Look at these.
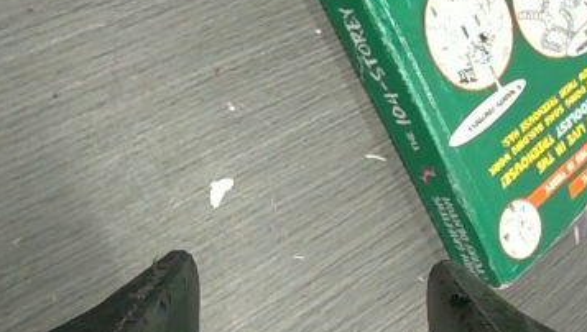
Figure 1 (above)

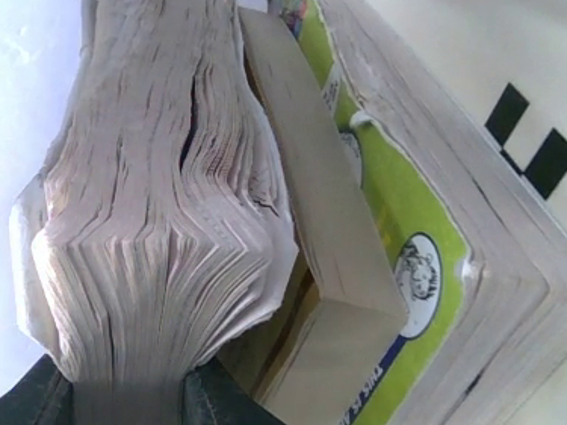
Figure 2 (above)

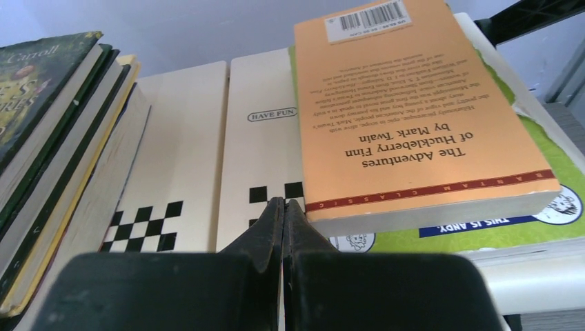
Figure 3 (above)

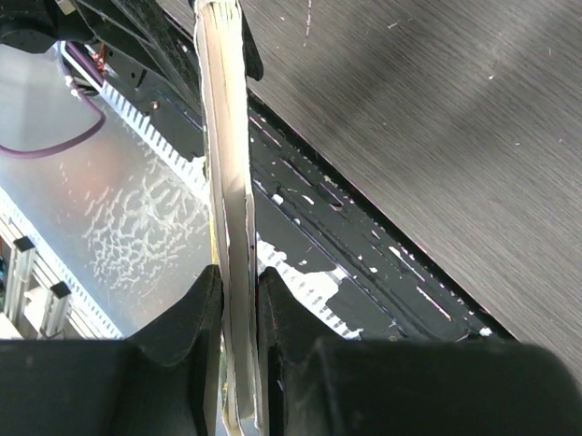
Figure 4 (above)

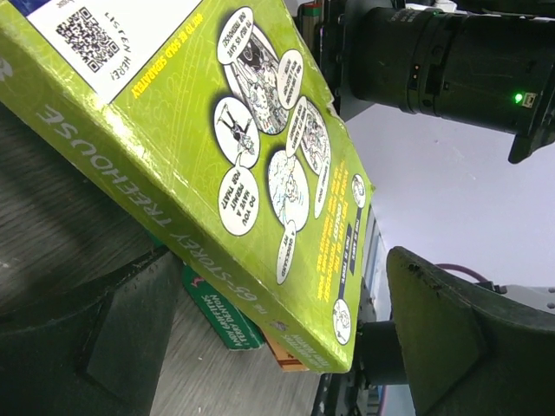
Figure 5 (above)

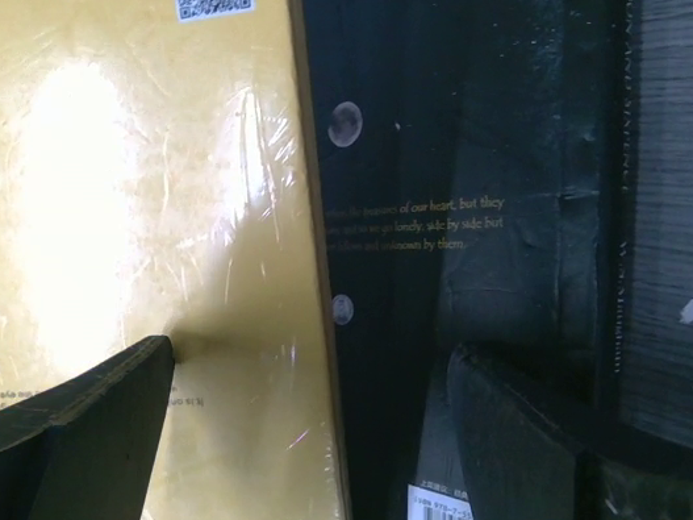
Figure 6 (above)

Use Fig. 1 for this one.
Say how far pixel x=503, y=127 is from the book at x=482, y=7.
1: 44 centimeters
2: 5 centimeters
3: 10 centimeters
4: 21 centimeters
2: 5 centimeters
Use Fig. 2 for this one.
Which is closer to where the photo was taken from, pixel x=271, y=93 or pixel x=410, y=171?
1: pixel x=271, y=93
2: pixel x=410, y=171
2: pixel x=410, y=171
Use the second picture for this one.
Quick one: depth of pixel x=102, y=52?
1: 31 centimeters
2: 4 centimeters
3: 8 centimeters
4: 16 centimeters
4: 16 centimeters
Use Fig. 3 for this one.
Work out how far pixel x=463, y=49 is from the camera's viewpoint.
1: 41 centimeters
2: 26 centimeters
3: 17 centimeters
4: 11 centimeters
3: 17 centimeters
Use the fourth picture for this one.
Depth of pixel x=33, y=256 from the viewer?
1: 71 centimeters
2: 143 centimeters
1: 71 centimeters
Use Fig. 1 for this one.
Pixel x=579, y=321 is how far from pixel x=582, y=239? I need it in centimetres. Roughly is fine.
4 centimeters.
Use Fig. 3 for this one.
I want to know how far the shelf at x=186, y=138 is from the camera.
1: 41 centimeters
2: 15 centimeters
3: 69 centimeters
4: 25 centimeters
4: 25 centimeters
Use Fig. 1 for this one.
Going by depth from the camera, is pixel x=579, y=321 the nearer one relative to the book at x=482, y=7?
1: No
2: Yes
1: No
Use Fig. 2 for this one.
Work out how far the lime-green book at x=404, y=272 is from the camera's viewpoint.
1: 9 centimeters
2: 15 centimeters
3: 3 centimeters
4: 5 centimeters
2: 15 centimeters
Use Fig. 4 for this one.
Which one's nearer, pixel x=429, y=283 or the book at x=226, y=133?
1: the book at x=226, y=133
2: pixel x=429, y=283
1: the book at x=226, y=133
